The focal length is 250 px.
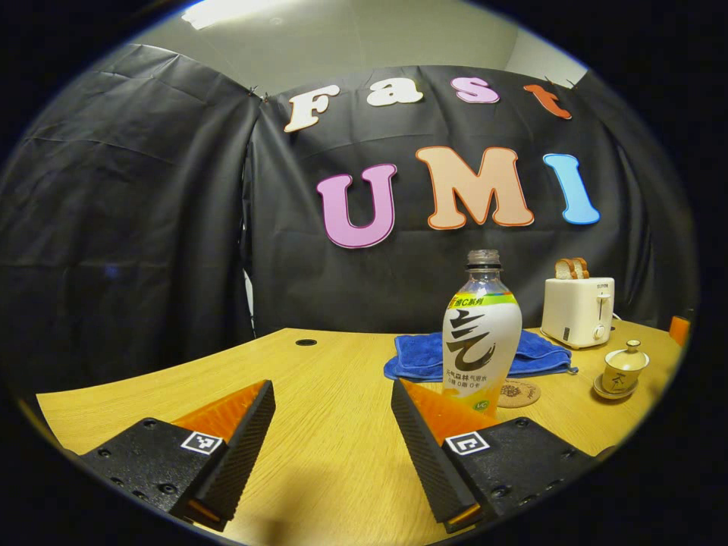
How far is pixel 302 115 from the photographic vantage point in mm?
919

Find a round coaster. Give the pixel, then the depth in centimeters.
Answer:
(518, 393), 25.4 centimeters

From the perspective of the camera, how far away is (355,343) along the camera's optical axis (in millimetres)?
601

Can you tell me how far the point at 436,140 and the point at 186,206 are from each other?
2.932 ft

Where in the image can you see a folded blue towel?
[434, 357]

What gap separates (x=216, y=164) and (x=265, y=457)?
39.51 inches

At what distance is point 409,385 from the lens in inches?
5.15

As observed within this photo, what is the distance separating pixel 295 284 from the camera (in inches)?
32.92

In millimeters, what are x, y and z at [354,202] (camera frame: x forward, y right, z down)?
(837, -30, -288)

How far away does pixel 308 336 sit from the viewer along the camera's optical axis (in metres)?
0.67

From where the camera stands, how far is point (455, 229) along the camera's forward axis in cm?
71.8

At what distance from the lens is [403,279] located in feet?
2.56

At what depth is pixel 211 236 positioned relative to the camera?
705mm

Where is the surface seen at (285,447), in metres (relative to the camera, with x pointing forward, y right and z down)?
(0.184, -0.076, 0.208)

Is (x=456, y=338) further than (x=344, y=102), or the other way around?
(x=344, y=102)

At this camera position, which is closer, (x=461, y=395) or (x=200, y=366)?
(x=461, y=395)

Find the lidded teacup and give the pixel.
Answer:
(622, 370)

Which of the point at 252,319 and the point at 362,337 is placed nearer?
the point at 362,337

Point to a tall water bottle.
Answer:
(481,334)

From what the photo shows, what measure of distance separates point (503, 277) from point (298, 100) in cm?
132.0

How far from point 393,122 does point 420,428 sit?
1.01 metres
